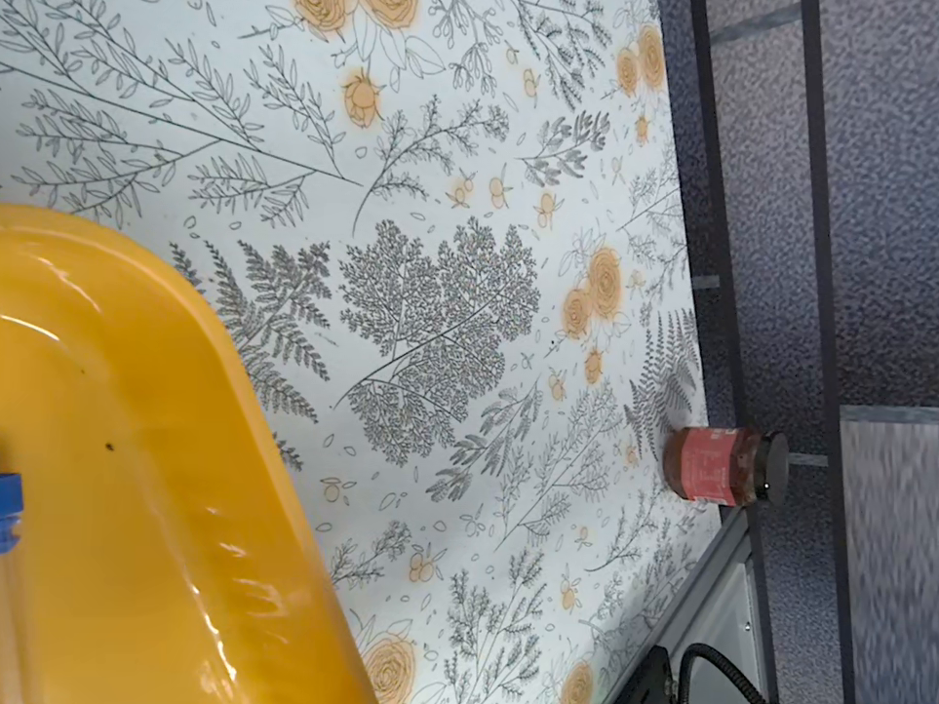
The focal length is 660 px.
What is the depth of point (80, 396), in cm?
20.8
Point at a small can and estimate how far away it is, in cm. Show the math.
Location: (727, 466)
Opposite edges: (662, 465), (787, 468)
Size in the image = √((787 − 662)² + (468 − 465)²) = 125 px
True size ≈ 9.2 cm
Distance from the camera = focal length × true size ÷ size in the image = 660 × 9.2 ÷ 125 = 48.6 cm
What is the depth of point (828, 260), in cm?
54.9
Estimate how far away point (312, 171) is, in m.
0.272
